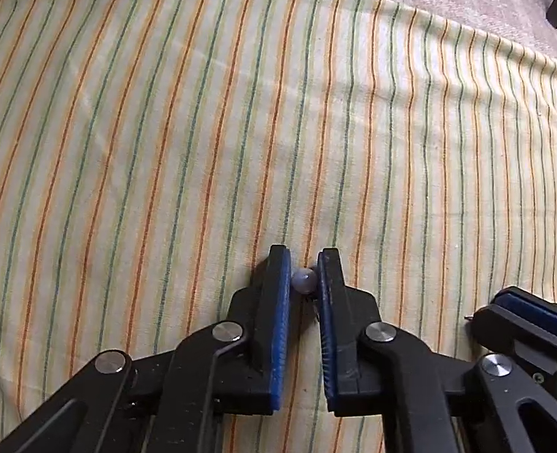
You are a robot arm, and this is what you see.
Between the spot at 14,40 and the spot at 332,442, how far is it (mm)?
195
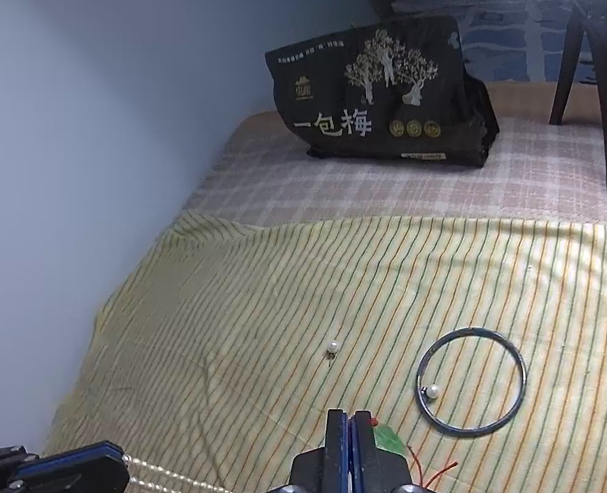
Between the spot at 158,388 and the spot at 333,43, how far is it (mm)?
383
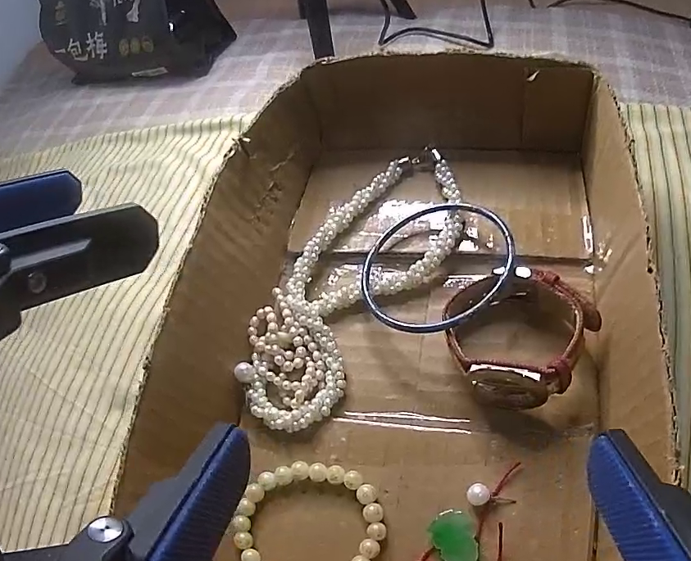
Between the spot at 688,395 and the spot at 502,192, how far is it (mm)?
140
